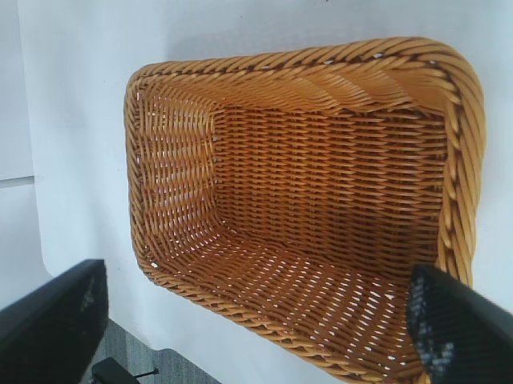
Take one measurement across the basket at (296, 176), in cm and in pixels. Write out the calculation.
Real size ≈ 18.8 cm
Opposite edges: (300, 50), (319, 367)
Size in the image = √((319 − 300)² + (367 − 50)²) = 318 px
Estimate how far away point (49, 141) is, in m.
0.696
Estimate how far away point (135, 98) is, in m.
0.346
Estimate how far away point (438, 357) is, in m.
0.104
